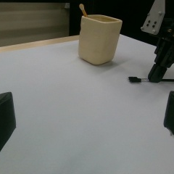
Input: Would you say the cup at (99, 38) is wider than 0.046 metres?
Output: Yes
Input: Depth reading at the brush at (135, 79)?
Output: Approximately 0.365 metres
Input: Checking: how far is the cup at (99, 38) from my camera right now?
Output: Approximately 0.371 metres
